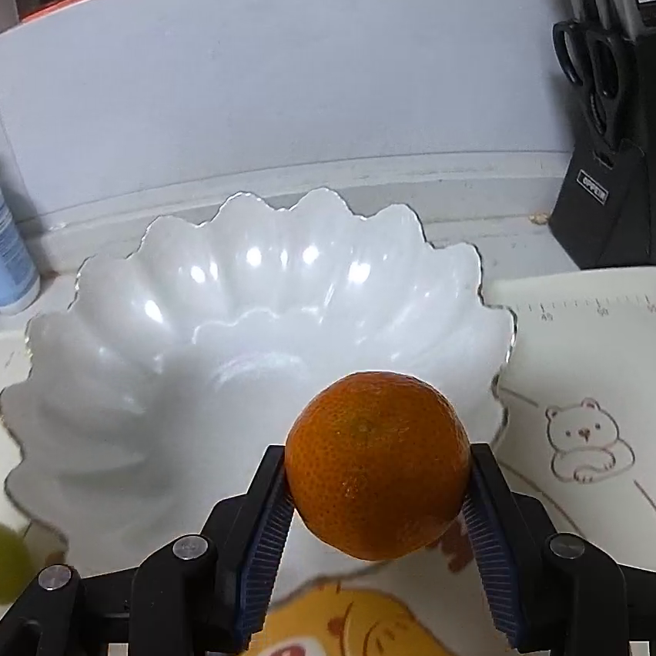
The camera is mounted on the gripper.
- the orange seen at 376,453_width: 40 millimetres.
- farthest of the orange seen at 376,453 and the white scalloped bowl seen at 187,353: The white scalloped bowl.
- Euclidean the white scalloped bowl seen at 187,353–the orange seen at 376,453: 250 millimetres.
